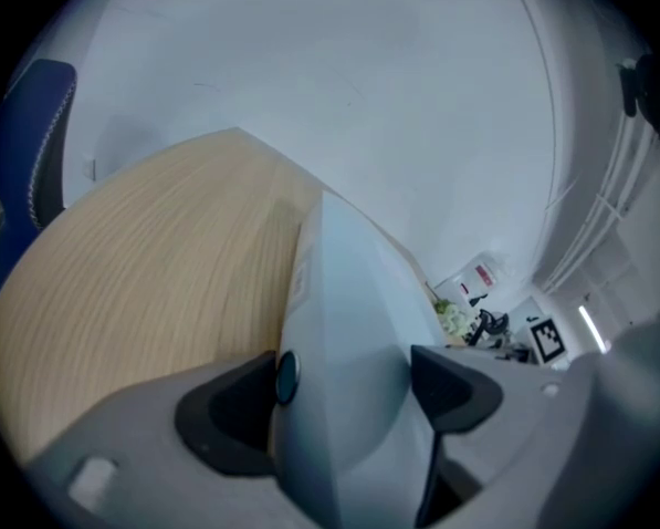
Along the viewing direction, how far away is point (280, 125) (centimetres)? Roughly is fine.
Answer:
It's about 41cm away.
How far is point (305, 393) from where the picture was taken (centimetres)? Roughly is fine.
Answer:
About 6cm from the camera.
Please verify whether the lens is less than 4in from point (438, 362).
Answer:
yes
